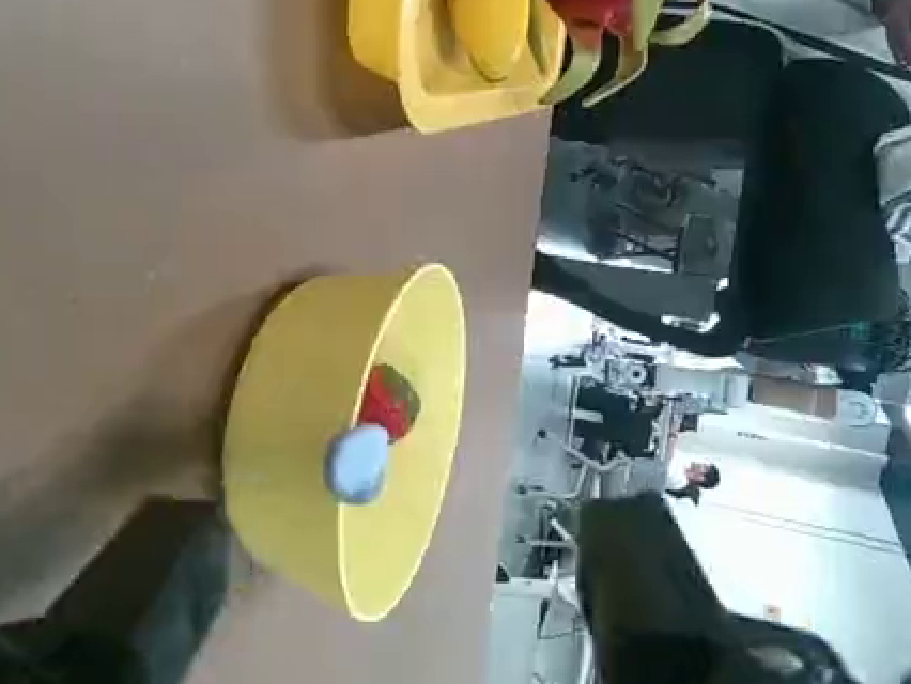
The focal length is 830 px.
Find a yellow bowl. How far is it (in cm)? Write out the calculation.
Position in the image: (338, 325)
Edge pixels: (304, 587), (377, 277)
Apparent span = sqrt((377 - 304)**2 + (587 - 277)**2) = 318 px
True span ~ 9.6 cm
Distance from the camera = focal length * true span / apparent span = 830 * 9.6 / 318 = 25.1 cm
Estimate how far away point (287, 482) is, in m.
0.235
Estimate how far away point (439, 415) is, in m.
0.330
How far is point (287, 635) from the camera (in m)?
0.322
